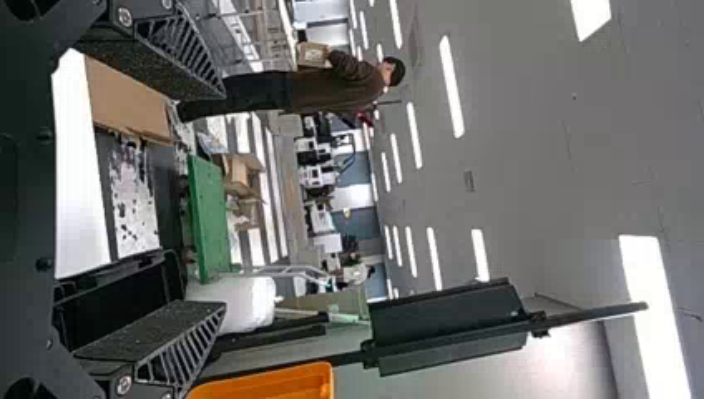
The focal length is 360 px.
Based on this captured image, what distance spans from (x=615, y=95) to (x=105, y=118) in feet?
8.824

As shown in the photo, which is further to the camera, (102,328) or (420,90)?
(420,90)

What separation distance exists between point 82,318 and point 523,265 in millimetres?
3486

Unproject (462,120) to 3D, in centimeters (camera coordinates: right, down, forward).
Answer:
(127.4, -94.3, 438.5)

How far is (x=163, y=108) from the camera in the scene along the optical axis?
2.266m

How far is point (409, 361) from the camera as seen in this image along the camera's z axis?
5.421 ft

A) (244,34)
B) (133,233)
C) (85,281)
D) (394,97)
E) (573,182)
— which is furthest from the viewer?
(394,97)

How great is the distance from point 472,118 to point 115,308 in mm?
4123

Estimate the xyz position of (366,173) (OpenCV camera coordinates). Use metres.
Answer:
(0.240, -0.693, 10.325)

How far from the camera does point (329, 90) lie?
8.589 feet

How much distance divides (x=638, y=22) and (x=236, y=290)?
104.79 inches

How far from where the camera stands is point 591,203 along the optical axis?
91.17 inches

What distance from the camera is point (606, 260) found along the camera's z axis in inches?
89.14

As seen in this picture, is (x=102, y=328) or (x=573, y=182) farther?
(x=573, y=182)

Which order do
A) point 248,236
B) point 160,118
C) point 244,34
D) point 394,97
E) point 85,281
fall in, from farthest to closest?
1. point 394,97
2. point 244,34
3. point 248,236
4. point 160,118
5. point 85,281

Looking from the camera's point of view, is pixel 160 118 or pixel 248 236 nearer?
pixel 160 118

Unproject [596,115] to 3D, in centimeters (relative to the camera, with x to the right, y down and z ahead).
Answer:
(144.6, -49.9, 216.2)

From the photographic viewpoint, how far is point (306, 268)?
2823 mm

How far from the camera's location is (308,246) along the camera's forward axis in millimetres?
7507

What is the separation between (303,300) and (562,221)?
2.150 m

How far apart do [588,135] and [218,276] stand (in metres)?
2.554

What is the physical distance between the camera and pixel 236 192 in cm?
354.7

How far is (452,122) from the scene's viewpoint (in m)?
4.779
